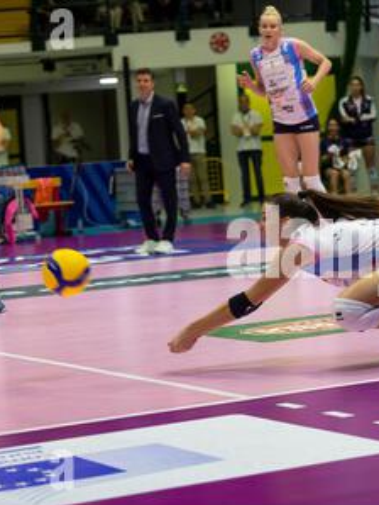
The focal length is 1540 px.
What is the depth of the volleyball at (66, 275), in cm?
903.1
